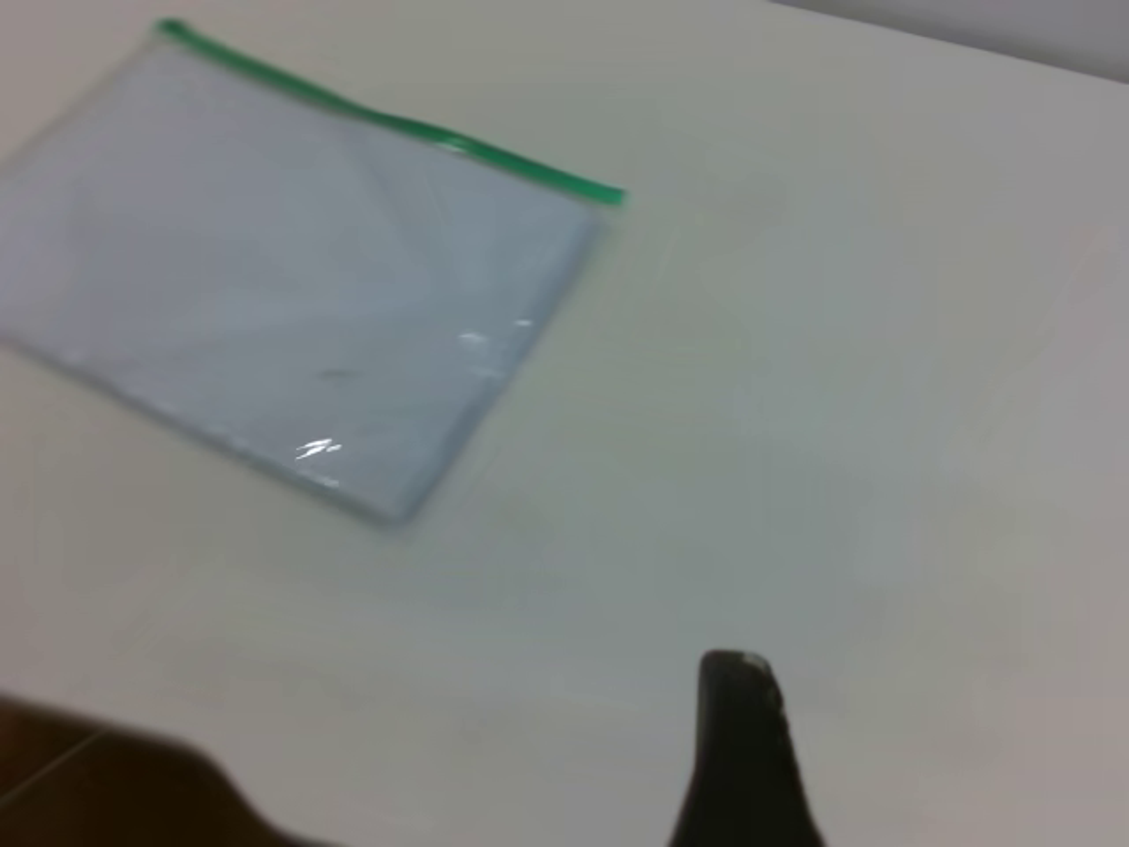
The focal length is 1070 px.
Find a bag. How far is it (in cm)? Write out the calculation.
Position in the image: (281, 300)
Opposite edges: (33, 142), (518, 366)
Apparent size = √((518 − 33)² + (366 − 142)²) = 534 px
Physical size ≈ 30.5 cm
Distance from the camera = focal length × physical size / apparent size = 1070 × 30.5 / 534 = 61.1 cm
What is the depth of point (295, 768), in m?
0.443
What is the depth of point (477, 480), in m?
0.517
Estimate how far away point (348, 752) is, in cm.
44.7
